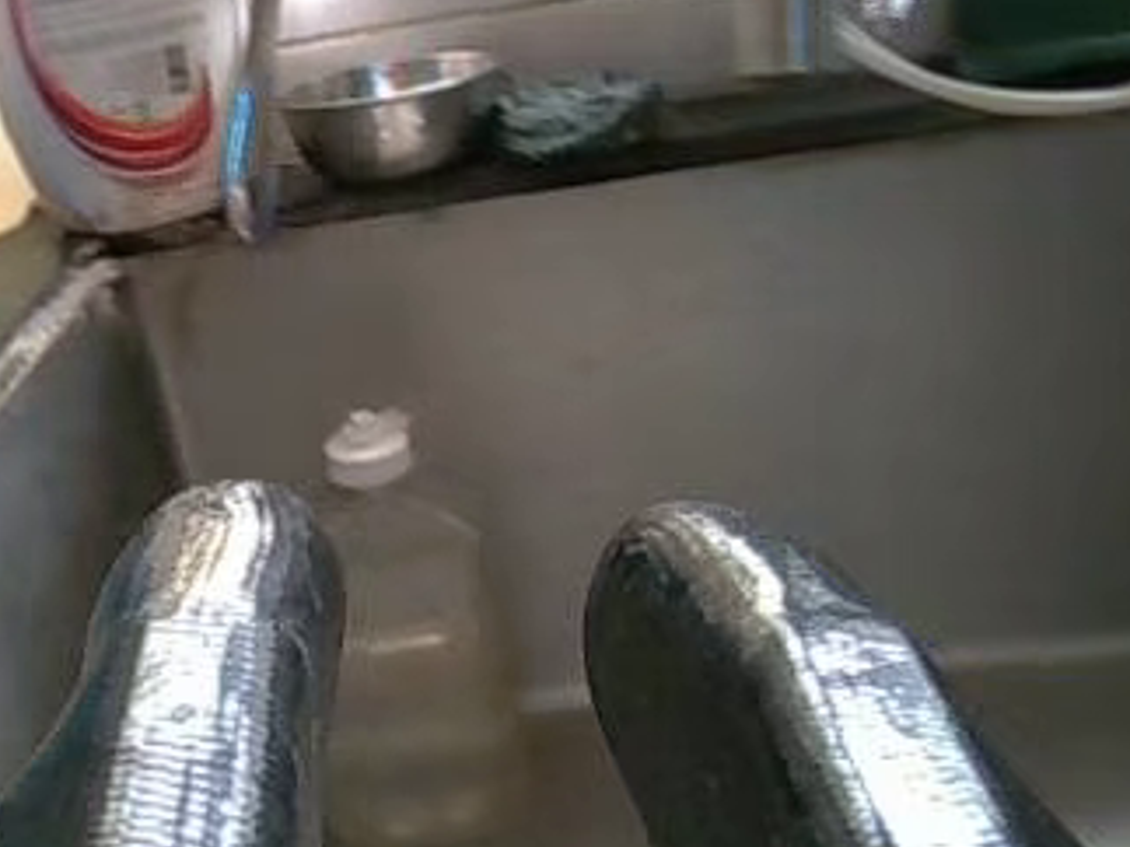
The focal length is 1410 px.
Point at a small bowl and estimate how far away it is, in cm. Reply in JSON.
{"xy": [393, 120], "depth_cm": 50.1}
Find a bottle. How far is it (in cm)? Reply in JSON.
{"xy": [425, 743], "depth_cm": 53.0}
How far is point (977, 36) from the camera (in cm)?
50.0
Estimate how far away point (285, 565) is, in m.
0.087
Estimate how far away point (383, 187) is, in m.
0.516
